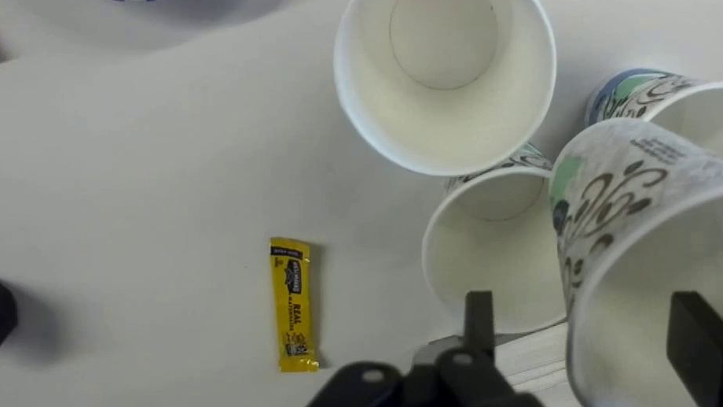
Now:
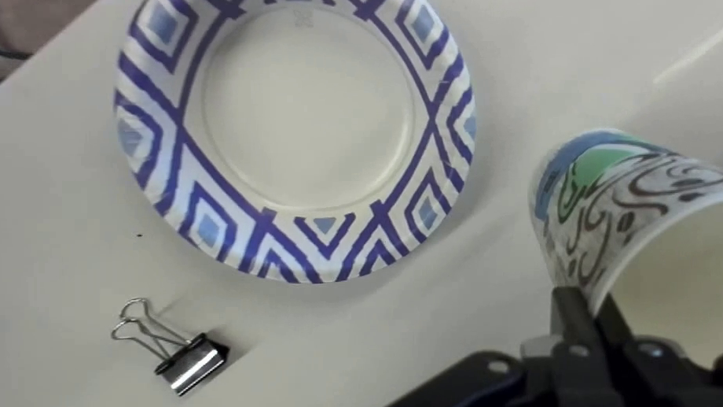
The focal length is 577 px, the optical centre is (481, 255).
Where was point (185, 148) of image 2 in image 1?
out of view
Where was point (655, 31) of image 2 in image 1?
out of view
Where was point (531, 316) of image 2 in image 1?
[317, 150]
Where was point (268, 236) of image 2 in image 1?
out of view
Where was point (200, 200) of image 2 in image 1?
out of view
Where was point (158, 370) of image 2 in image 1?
out of view
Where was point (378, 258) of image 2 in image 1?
out of view
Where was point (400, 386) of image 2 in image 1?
[164, 168]
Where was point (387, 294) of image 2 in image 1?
[168, 57]
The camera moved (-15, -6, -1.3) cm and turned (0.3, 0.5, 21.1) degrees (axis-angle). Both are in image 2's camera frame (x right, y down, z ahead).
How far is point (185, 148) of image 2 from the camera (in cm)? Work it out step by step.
Match in image 1: out of view, so can't triangulate
Estimated depth ~ 26.1 cm
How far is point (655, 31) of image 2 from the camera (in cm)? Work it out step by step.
Match in image 1: out of view, so can't triangulate
Estimated depth ~ 30.5 cm
